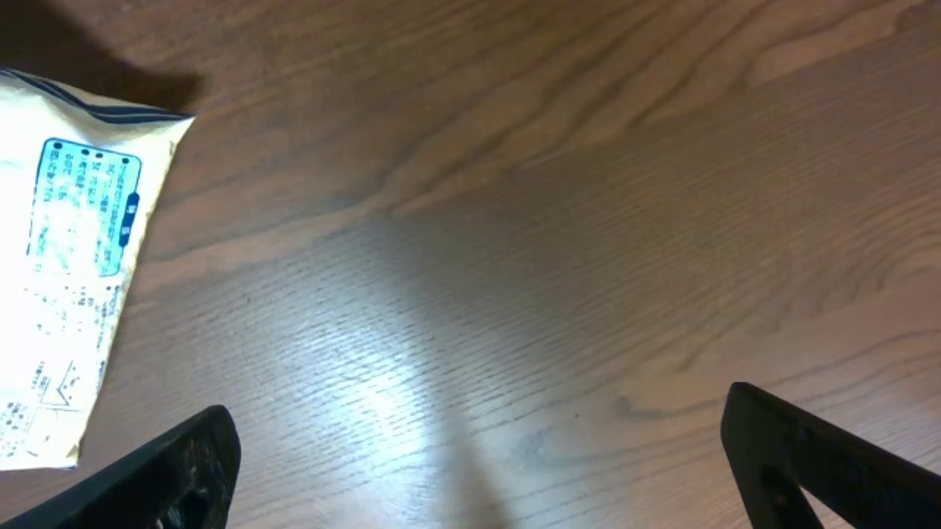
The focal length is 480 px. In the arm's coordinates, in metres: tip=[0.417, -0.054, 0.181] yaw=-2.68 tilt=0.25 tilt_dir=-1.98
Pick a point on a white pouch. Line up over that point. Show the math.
White pouch: pixel (86, 144)
Where the gripper would land: (405, 237)
Error right in the picture ≈ -0.132 m
Error up in the picture ≈ 0.052 m
Picture right, in the arm's axes = (cos(yaw), sin(yaw)) = (cos(-2.68), sin(-2.68)) = (-0.895, -0.445)
Picture up, in the arm's axes = (-sin(yaw), cos(yaw)) = (0.445, -0.895)
Move = error right × picture right + error up × picture up = -0.132 × (-0.895, -0.445) + 0.052 × (0.445, -0.895) = (0.141, 0.012) m
Target = tip + move = (0.417, -0.054) + (0.141, 0.012) = (0.558, -0.042) m
Distance to move = √(0.141² + 0.012²) = 0.142 m
Lined up already (within 0.02 m)? 0.142 ≥ 0.02, so no
